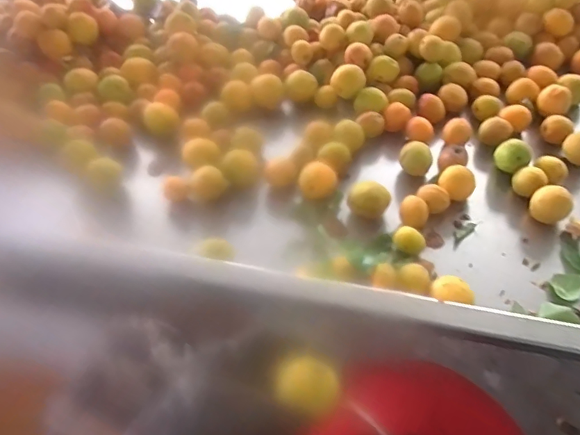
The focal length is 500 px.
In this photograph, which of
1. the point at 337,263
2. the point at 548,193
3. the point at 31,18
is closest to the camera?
the point at 337,263

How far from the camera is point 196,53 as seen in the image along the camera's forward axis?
74.7cm

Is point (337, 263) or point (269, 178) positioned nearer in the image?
point (337, 263)

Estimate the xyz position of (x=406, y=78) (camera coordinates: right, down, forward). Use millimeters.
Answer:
(170, -202, 716)

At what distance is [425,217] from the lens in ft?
1.767

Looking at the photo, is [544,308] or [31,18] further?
[31,18]

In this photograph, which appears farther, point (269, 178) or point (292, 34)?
point (292, 34)

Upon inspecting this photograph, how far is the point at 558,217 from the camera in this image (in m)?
0.539

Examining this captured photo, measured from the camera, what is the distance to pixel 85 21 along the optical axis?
780 mm

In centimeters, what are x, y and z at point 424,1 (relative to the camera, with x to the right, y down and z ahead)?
(23.3, -37.5, 85.2)

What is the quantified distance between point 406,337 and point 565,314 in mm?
373

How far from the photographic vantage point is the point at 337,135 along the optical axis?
61.8 cm

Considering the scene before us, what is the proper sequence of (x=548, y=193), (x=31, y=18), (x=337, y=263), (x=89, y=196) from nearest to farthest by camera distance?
(x=337, y=263)
(x=548, y=193)
(x=89, y=196)
(x=31, y=18)

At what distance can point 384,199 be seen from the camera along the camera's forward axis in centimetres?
54.5

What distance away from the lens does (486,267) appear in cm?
52.3

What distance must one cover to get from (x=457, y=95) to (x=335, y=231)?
0.272 m

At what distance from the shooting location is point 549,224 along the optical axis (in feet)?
1.794

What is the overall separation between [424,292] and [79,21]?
656 millimetres

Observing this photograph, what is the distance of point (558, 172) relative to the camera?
568 mm

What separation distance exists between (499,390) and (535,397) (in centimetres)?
5.7

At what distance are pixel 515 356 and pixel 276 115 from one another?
1.867 ft

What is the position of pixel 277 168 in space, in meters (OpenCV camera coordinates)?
(-0.015, -0.059, 0.597)

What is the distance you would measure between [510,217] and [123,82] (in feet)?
1.831
